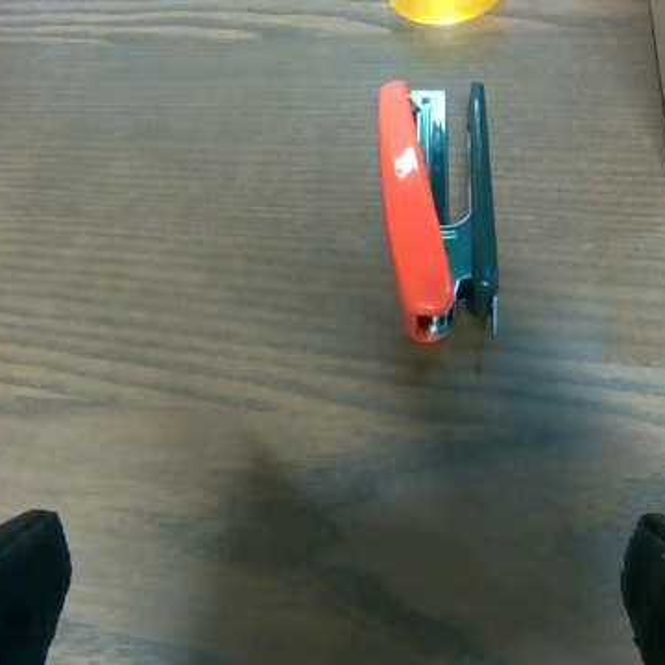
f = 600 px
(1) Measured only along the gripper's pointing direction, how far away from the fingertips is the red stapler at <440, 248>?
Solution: About 10.5 centimetres
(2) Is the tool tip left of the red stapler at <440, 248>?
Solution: Yes
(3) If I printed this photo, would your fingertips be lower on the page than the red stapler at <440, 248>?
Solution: Yes
